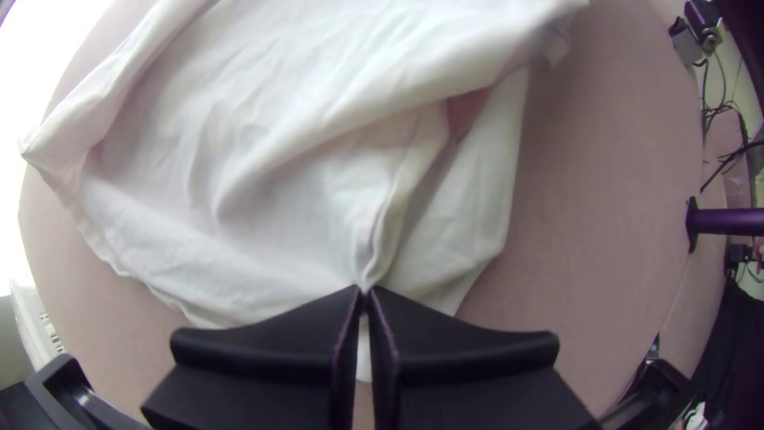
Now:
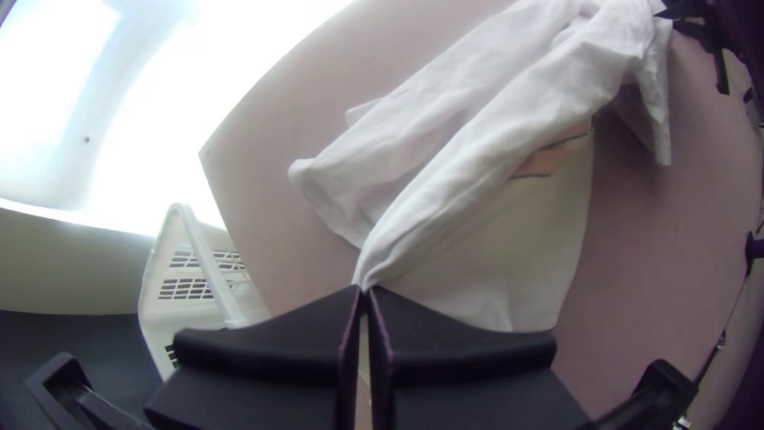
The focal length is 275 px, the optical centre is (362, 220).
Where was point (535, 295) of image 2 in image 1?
hidden
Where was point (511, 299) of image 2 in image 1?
hidden
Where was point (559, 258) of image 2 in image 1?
hidden
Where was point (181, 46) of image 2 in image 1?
out of view
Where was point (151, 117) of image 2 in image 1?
out of view
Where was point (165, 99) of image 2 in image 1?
out of view
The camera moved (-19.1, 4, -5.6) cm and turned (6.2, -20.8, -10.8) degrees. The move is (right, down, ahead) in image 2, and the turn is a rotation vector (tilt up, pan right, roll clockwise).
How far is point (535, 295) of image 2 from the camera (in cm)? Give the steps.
Same point in image 1: hidden, so can't triangulate
Depth: about 19.9 cm
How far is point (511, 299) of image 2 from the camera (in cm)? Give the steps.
Same point in image 1: hidden, so can't triangulate
Depth: about 20.3 cm
